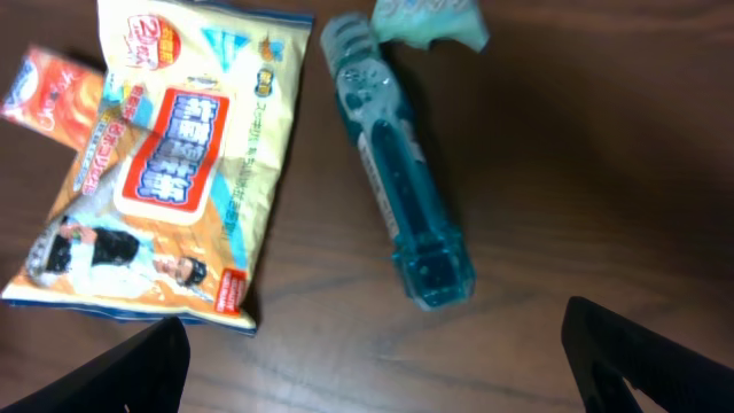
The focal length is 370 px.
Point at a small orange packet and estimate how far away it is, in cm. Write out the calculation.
Location: (52, 99)
Endpoints: (40, 132), (71, 61)
Size in pixels = √((71 − 40)² + (132 − 61)²) = 77 px
Actual size ≈ 5.3 cm
Distance from the camera = focal length × actual size / size in pixels = 370 × 5.3 / 77 = 25.5 cm
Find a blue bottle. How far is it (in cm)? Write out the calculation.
Location: (431, 259)
Endpoints: (366, 171), (421, 151)
Size in pixels = √((421 − 366)² + (171 − 151)²) = 59 px
Actual size ≈ 3.0 cm
Distance from the camera = focal length × actual size / size in pixels = 370 × 3.0 / 59 = 18.8 cm
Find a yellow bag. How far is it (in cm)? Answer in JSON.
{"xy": [143, 254], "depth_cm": 20.8}
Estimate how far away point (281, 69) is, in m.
0.247
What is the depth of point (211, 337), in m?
0.242
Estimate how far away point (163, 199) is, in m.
0.215
